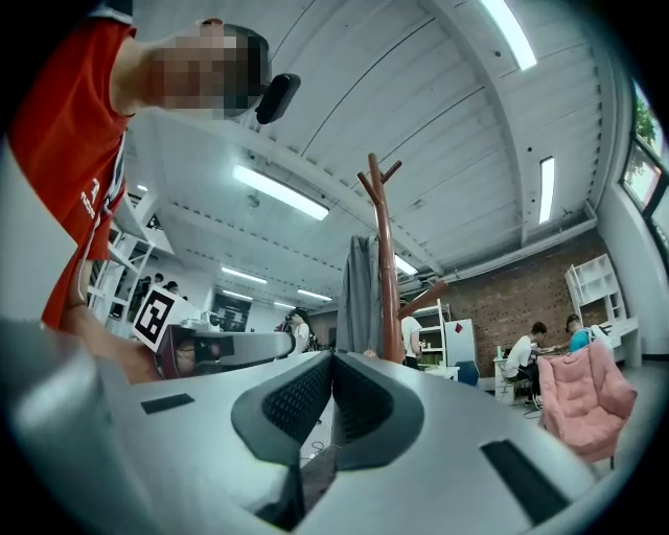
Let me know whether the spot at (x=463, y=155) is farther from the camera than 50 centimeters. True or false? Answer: True.
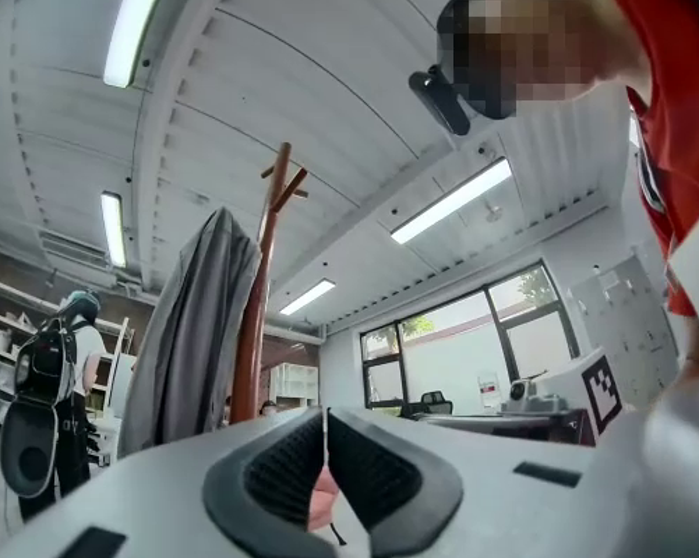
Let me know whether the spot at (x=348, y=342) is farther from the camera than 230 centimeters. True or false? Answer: True.
